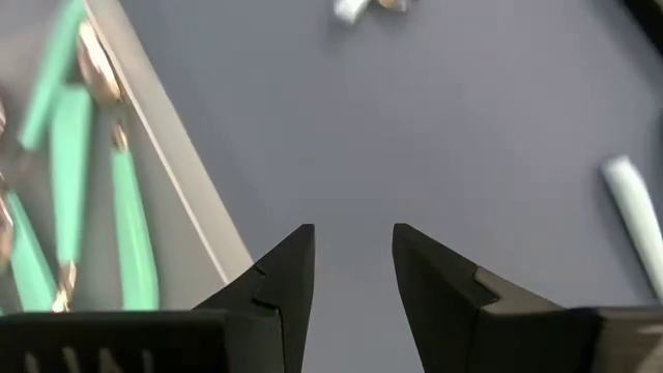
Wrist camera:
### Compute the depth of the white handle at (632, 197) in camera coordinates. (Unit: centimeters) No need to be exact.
20 centimeters

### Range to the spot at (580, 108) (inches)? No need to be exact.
8 inches

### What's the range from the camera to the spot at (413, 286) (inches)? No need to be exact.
3 inches

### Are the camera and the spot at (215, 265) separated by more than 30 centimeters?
no

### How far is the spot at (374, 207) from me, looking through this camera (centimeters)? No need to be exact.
21 centimeters

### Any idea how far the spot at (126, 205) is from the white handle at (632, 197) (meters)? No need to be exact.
0.30 meters

